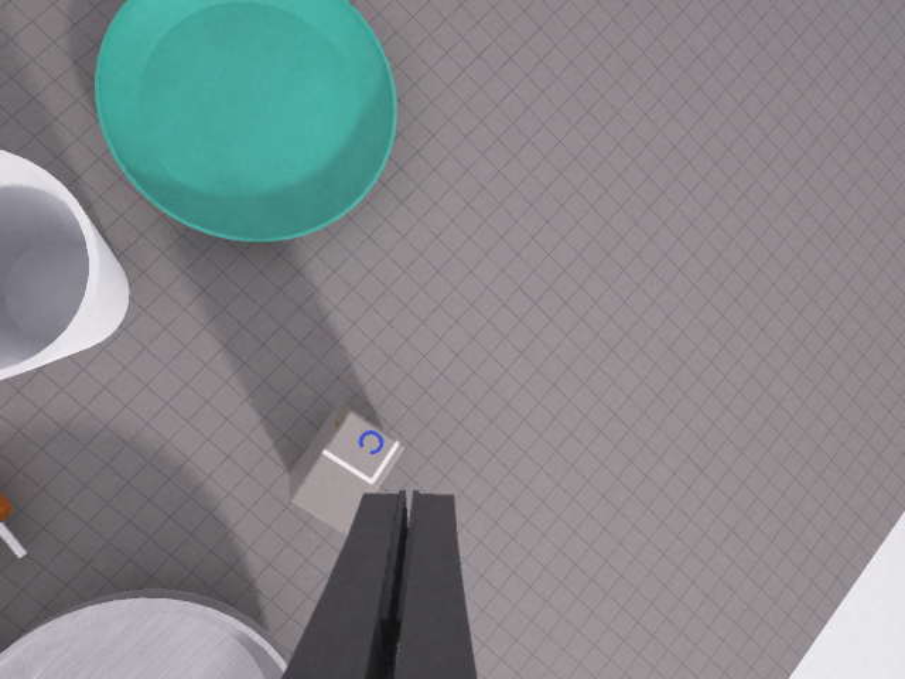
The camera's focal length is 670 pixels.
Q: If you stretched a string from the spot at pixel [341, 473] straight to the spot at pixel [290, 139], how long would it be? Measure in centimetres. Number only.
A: 17.0
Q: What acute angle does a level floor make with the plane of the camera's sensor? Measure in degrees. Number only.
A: 14
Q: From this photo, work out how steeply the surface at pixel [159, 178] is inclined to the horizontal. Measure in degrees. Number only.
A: 28
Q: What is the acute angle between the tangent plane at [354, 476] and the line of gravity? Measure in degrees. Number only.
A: 90
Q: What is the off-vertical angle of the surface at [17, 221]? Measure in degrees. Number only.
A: 7
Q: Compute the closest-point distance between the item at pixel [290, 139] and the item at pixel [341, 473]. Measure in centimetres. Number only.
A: 8.3
